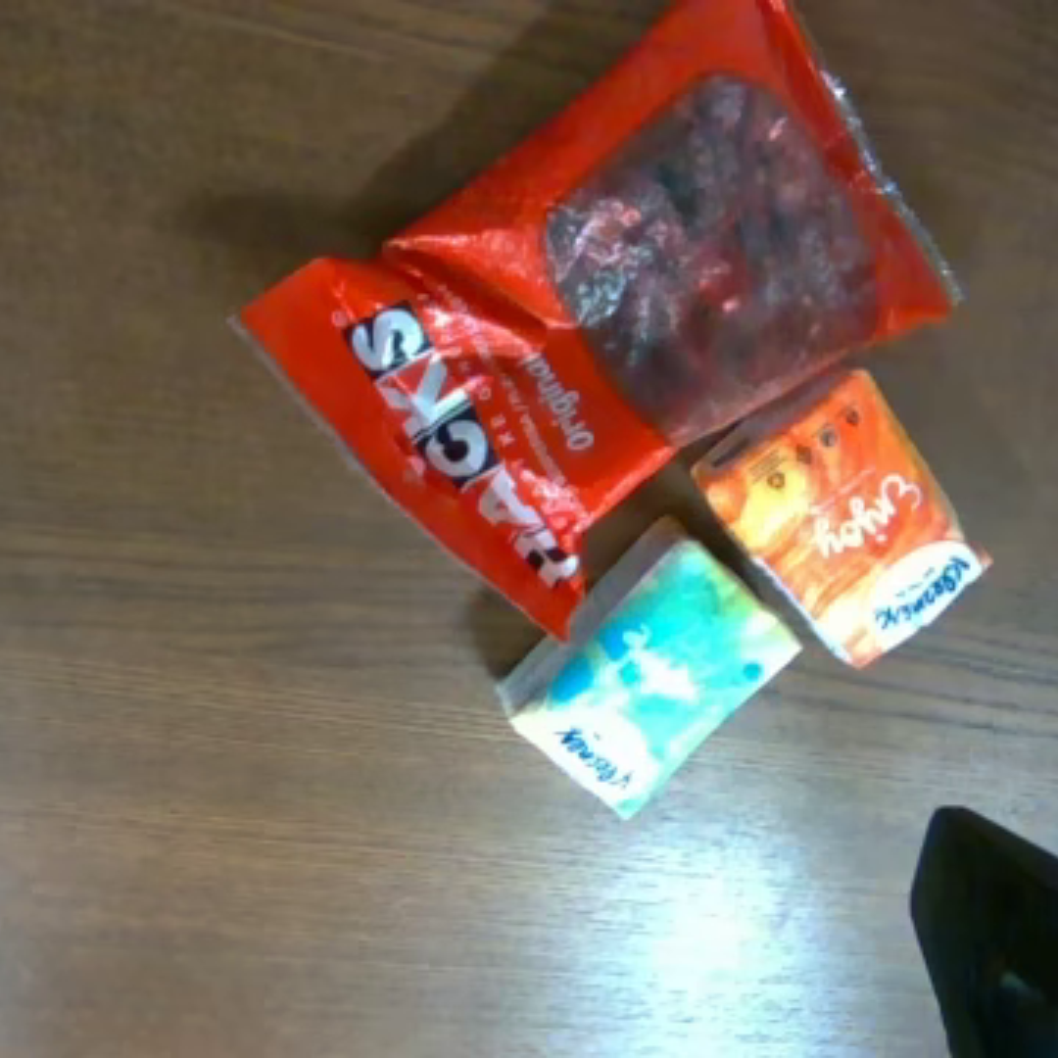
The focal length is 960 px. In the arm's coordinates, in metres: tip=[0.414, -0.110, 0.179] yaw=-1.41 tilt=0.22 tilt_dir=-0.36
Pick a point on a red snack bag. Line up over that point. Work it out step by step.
Red snack bag: at (683, 248)
Where the gripper would land: (383, 507)
Gap right in the image ≈ 0.074 m
Gap up in the image ≈ 0.064 m
Image right, in the arm's axes = (cos(yaw), sin(yaw)) = (cos(-1.41), sin(-1.41)) = (0.160, -0.987)
Image up, in the arm's axes = (-sin(yaw), cos(yaw)) = (0.987, 0.160)
Move = gap right × image right + gap up × image up = 0.074 × (0.160, -0.987) + 0.064 × (0.987, 0.160) = (0.075, -0.063) m
New position = tip + move = (0.414, -0.110) + (0.075, -0.063) = (0.489, -0.173) m
Distance to move = √(0.075² + (-0.063)²) = 0.098 m
Lined up to begin with (within 0.02 m)? 0.098 ≥ 0.02, so no
